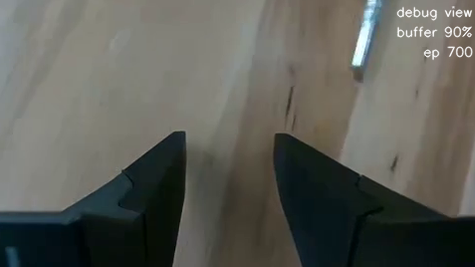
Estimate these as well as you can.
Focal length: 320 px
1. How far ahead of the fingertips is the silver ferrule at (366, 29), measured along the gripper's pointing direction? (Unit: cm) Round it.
3 centimetres.
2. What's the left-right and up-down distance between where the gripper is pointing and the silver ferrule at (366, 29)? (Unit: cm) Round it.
Right by 5 centimetres, up by 4 centimetres.
